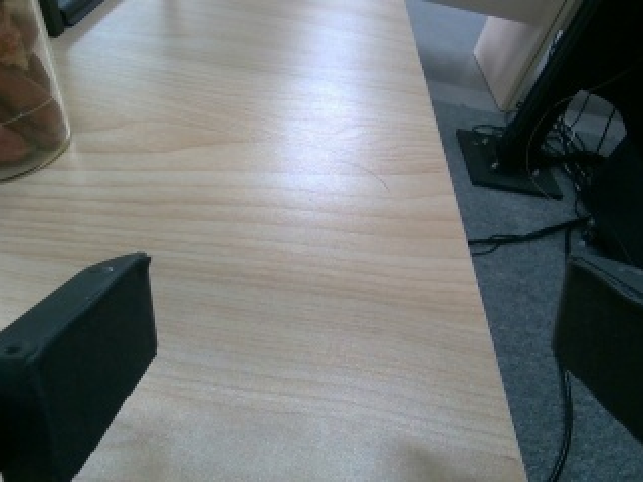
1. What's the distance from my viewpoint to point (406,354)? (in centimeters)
13.5
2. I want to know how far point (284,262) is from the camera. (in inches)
6.0
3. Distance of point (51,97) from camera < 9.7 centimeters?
No.
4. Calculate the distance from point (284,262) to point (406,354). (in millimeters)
51
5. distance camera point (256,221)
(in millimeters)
163
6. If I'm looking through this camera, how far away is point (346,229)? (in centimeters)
16.8
